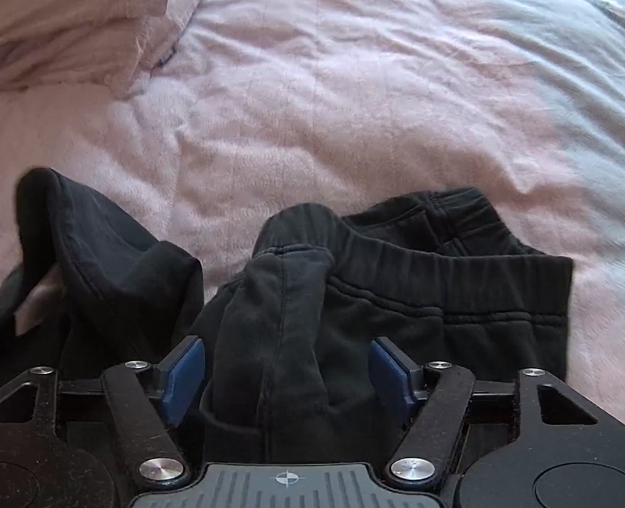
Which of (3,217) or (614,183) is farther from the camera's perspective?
(3,217)

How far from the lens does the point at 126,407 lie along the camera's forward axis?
0.075 metres

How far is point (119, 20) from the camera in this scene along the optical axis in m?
0.441

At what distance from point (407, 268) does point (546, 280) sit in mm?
81

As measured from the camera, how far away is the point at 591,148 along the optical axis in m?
0.334

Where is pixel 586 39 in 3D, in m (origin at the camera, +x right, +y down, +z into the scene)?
(0.354, -0.269, 0.417)

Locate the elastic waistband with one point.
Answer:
(437, 259)

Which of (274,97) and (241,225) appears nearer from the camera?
(241,225)

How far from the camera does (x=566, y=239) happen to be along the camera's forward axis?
0.963ft

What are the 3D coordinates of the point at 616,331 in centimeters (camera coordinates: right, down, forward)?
(21.4, 5.5, 24.4)

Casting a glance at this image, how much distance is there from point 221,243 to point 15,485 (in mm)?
290

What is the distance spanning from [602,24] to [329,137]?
46.2cm

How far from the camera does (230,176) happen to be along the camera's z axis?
1.176ft

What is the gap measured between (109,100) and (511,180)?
0.432m

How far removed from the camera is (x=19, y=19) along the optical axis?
0.435m

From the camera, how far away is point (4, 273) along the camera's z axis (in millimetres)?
340

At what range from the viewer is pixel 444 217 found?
26.5 centimetres

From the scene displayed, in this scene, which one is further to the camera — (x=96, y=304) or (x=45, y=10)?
(x=45, y=10)
